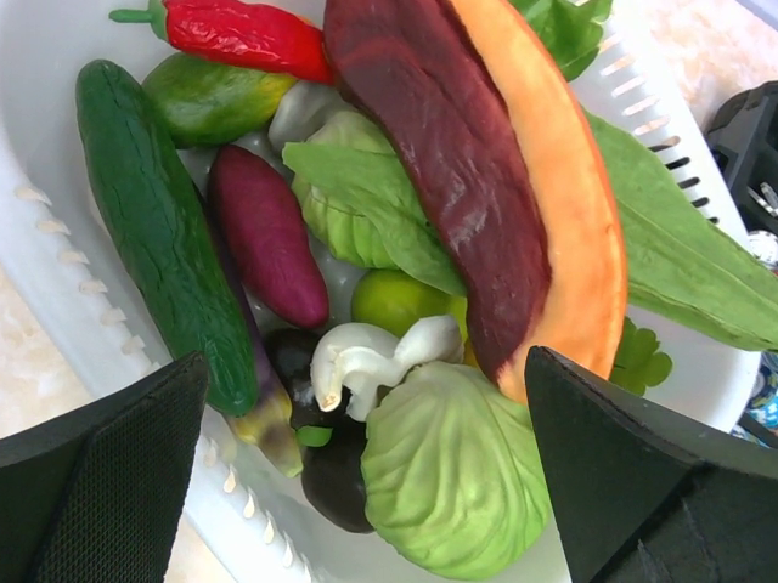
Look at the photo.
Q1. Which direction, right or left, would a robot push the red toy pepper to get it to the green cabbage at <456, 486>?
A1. right

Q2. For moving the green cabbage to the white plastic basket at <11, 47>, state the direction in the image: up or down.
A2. up

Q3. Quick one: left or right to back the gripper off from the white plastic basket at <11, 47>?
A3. right

